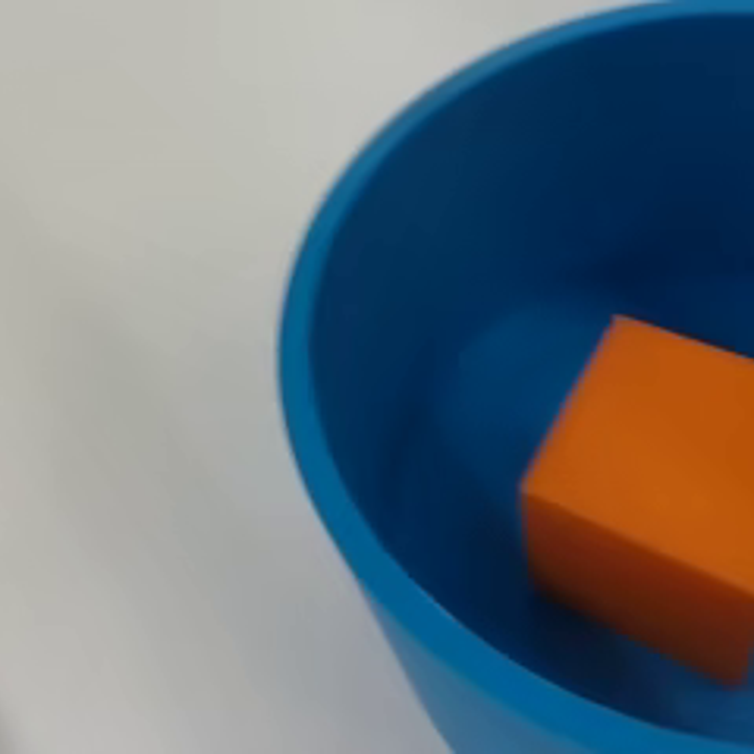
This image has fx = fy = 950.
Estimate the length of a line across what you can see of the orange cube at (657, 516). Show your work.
Real span ~ 7.1 cm
Edges: (614, 627), (724, 350)
Span in the image = sqrt((724 - 614)**2 + (627 - 350)**2) = 298 px
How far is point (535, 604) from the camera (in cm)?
24.2
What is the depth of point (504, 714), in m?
0.144
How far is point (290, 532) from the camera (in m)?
0.280
